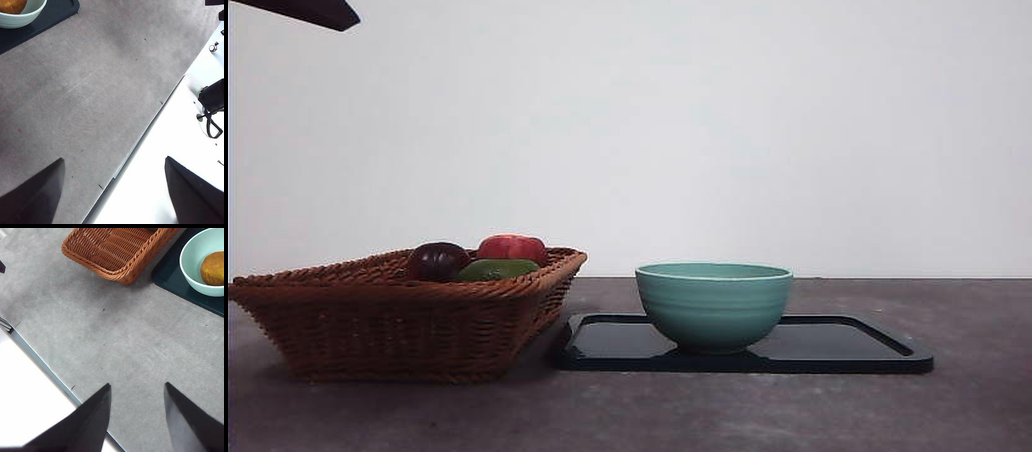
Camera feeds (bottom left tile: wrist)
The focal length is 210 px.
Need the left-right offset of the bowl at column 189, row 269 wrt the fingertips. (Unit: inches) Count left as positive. -3.5
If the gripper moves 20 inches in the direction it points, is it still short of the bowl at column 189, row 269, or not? No.
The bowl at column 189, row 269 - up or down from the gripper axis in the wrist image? up
